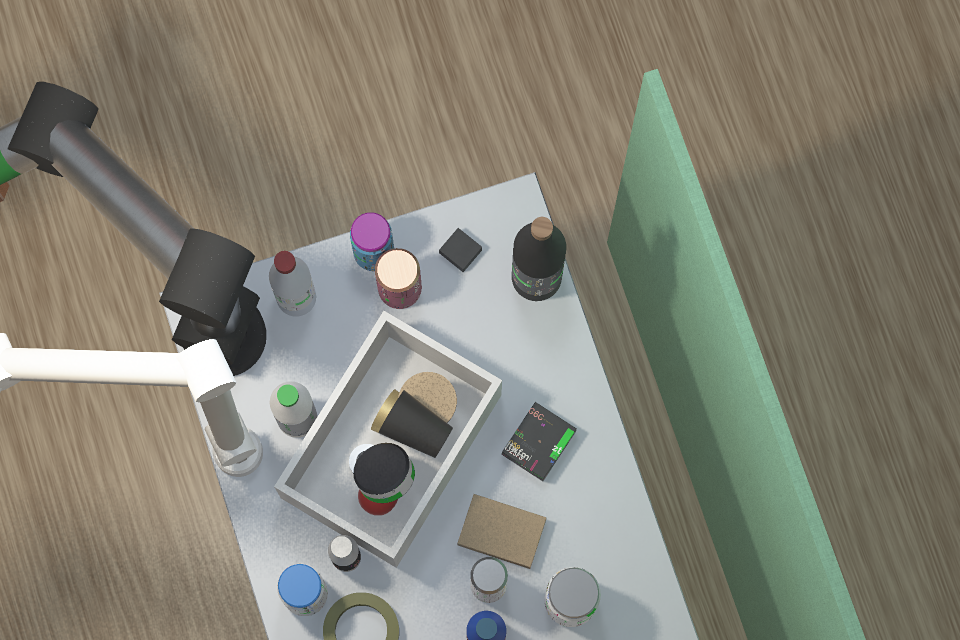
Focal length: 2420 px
> Find the depth of the bottle near (293, 409). Round it.
Approximately 11 ft.
> Estimate how far from the lens the jar near (302, 589) is. Round it.
Approximately 11 ft.
> Next: pixel (441, 484) or pixel (245, 608), which is closer to the camera?
Pixel (441, 484).
